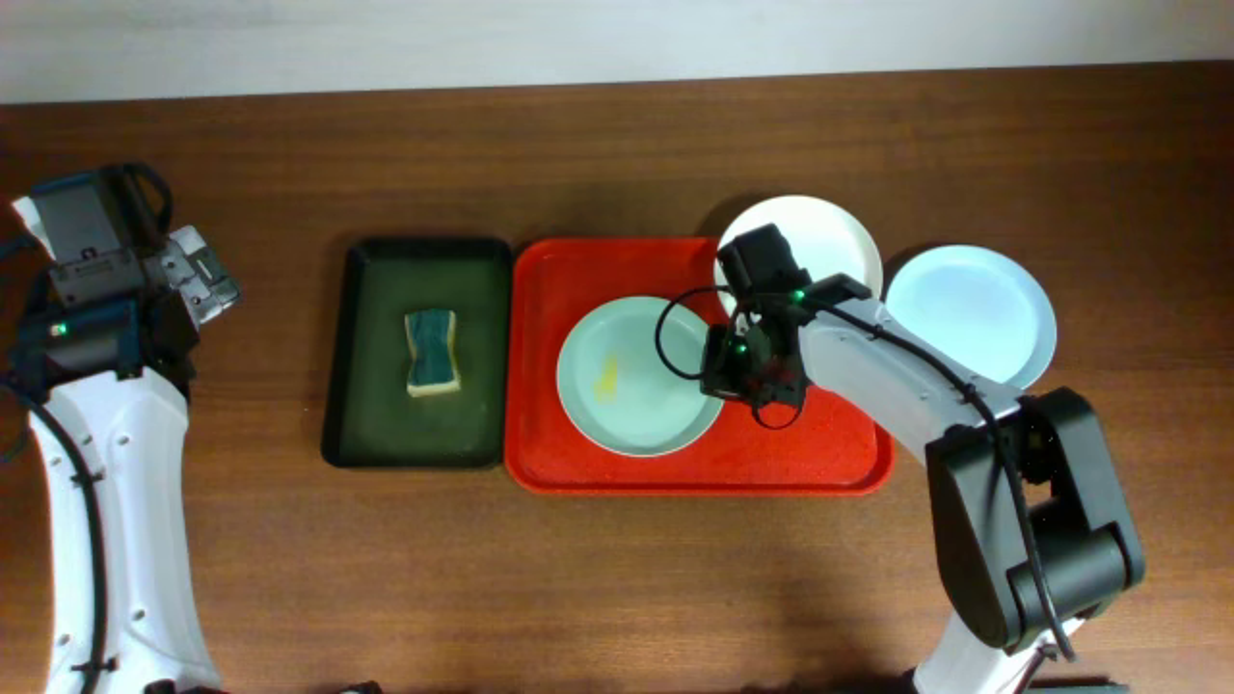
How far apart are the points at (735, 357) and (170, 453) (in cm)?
49.7
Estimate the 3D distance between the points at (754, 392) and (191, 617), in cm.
52.0
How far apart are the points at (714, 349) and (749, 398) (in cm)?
5.6
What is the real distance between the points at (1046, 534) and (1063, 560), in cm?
1.5
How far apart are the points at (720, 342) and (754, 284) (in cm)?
10.7
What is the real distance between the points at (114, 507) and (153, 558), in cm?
3.3
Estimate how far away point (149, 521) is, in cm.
43.9
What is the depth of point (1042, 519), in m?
0.49
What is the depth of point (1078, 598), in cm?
47.9
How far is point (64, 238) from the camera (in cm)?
52.2
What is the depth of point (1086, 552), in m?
0.48
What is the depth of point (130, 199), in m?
0.55
